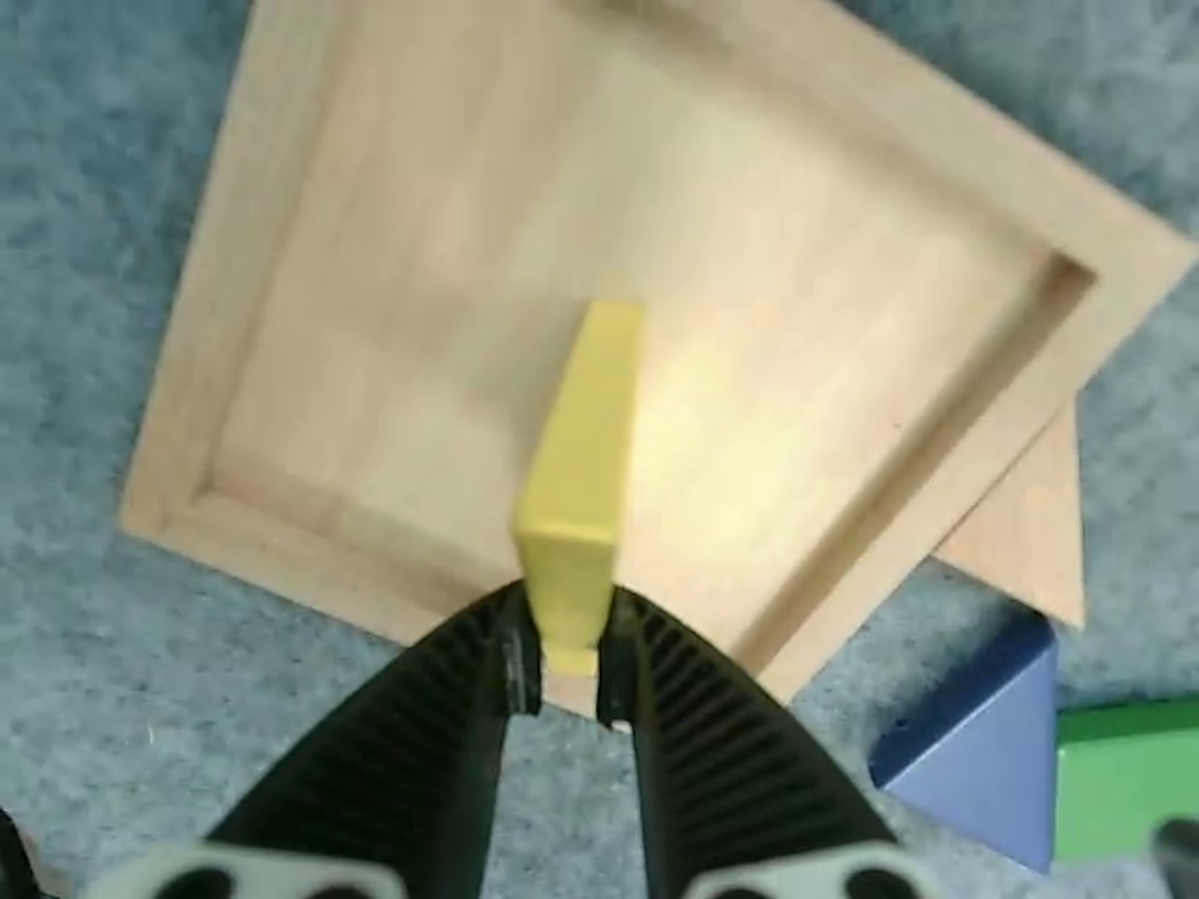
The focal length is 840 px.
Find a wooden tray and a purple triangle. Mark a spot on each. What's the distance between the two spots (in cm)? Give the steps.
Wooden tray: pixel (881, 280), depth ≈ 12.6 cm
Purple triangle: pixel (971, 759), depth ≈ 16.5 cm
Gap in the image plane ≈ 9.0 cm
Depth gap = 16.5 − 12.6 = 3.9 cm
Straight-line distance = √(gap in the image plane² + depth gap²) = √(9.0² + 3.9²) = 9.8 cm
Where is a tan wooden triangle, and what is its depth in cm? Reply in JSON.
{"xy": [1018, 542], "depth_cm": 13.9}
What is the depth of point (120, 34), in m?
0.11
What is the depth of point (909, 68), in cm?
10.6
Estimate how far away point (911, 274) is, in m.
0.13
